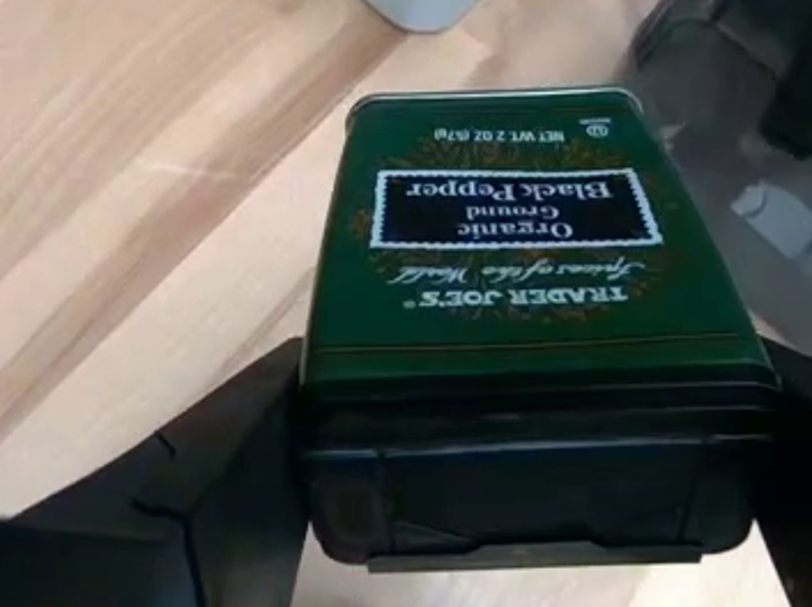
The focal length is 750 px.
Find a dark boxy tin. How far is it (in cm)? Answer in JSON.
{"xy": [539, 389], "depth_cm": 8.6}
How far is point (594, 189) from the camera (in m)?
0.12
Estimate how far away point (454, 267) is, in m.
0.10
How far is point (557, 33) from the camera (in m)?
0.38
